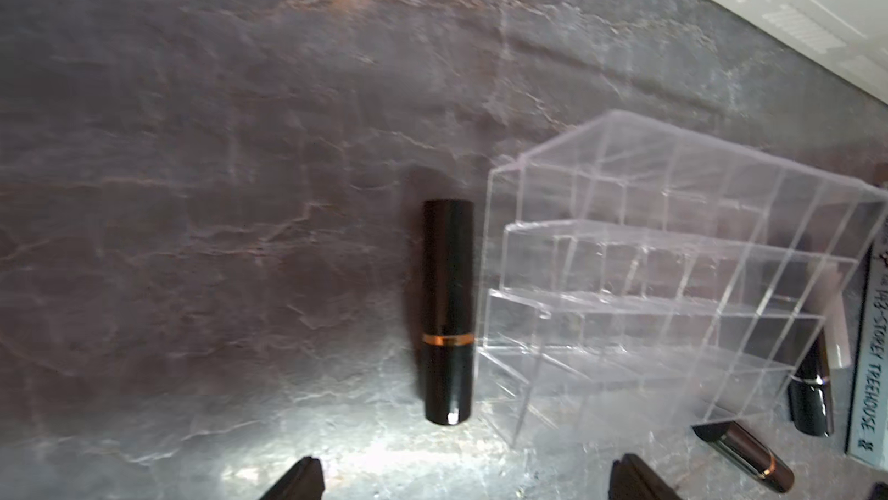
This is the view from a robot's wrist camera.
**Question:** How far are the fingers' ends from the organizer @ (593,329)? Tell me briefly.
**Answer:** The organizer @ (593,329) is located 10.9 cm from the end effector's fingertips.

